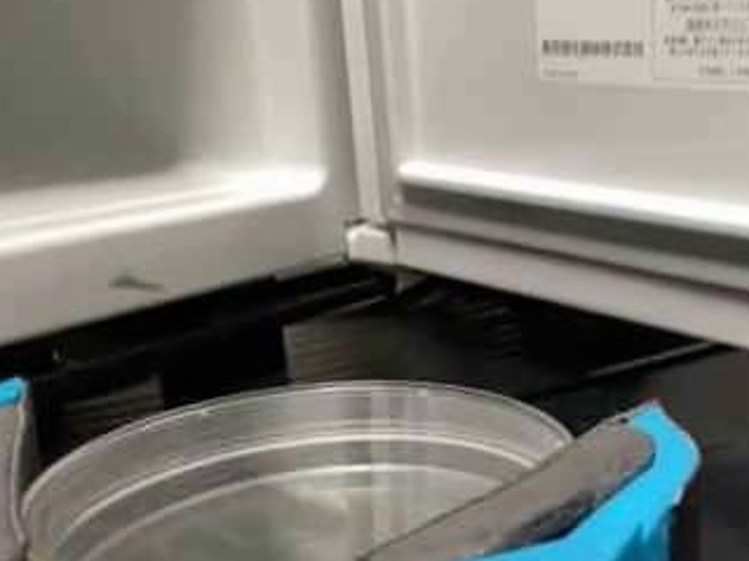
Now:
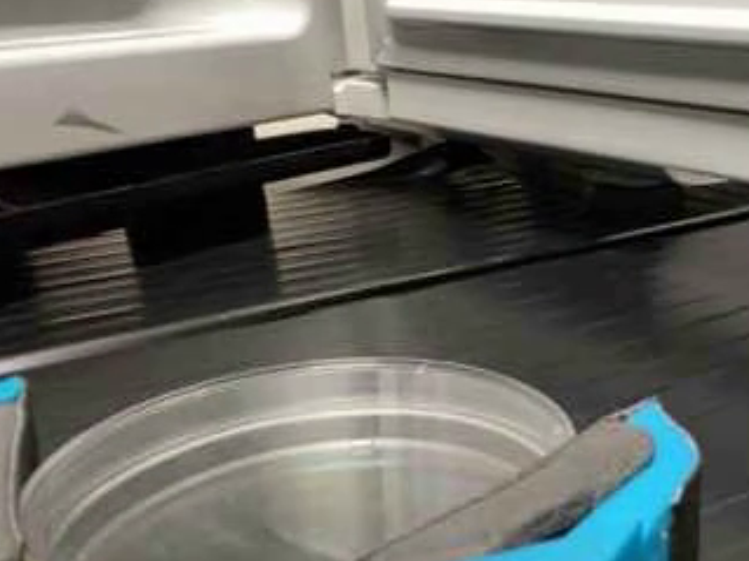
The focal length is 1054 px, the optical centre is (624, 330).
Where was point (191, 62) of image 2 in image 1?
[224, 224]
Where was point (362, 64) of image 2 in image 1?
[373, 215]
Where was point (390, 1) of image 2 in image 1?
[401, 168]
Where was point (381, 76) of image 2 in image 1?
[390, 228]
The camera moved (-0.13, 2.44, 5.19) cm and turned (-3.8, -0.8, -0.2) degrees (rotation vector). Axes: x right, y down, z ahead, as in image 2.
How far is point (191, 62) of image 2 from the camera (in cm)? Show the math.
In image 1: (224, 224)
Lens distortion: small
Without the rotation = (224, 224) rotated by (3.8, 0.8, 0.2) degrees = (238, 152)
Parallax in y = 152 - 62 = 90 px
Pixels from centre = 152 - 330 = -178 px
Depth = (focal length · move down - pixels from centre · move ahead) / parallax = (1054 · 2.44 - (-178) · 5.19) / 90 = (2571.76 - (-923.82)) / 90 = 3495.58 / 90 = 38.8 cm
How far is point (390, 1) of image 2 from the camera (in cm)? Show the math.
In image 1: (401, 168)
Lens distortion: small
Without the rotation = (401, 168) rotated by (3.8, 0.8, 0.2) degrees = (414, 95)
Parallax in y = 95 - 1 = 94 px
Pixels from centre = 95 - 330 = -235 px
Depth = (focal length · move down - pixels from centre · move ahead) / parallax = (1054 · 2.44 - (-235) · 5.19) / 94 = (2571.76 - (-1219.65)) / 94 = 3791.41 / 94 = 40.3 cm
